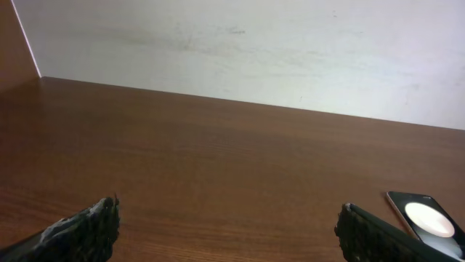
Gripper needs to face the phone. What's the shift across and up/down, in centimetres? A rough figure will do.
27 centimetres to the right / 18 centimetres down

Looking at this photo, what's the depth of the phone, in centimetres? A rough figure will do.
31 centimetres

